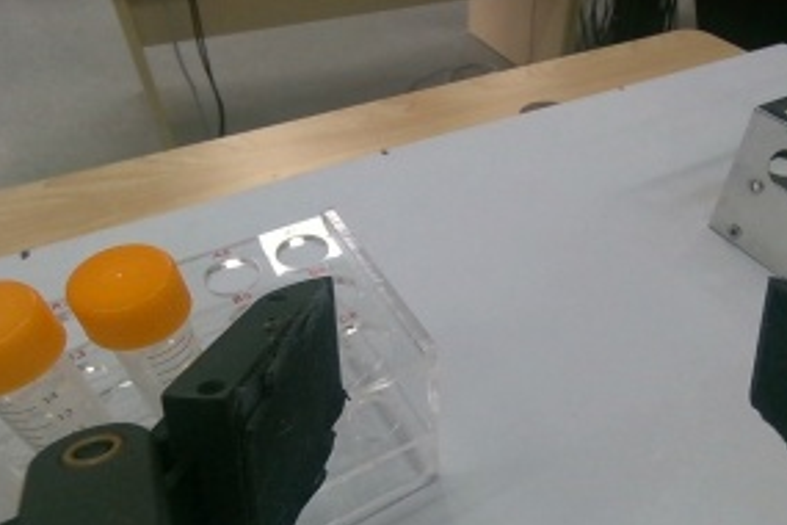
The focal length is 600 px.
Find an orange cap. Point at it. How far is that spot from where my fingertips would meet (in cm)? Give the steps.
Where the fingertips would meet: at (538, 317), depth: about 11.2 cm
Orange cap: at (131, 299), depth: about 11.6 cm
Ahead = object depth - fingertip depth = 11.6 - 11.2 = 0.4 cm
Right of the fingertips: about -7.9 cm
Down from the fingertips: about -0.3 cm
Straight-line distance = sqrt(ahead^2 + right^2 + down^2) = sqrt(0.4^2 + (-7.9)^2 + (-0.3)^2) = 7.9 cm
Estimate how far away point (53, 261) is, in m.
0.30
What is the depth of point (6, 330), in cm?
10.8
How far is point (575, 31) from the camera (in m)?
1.79
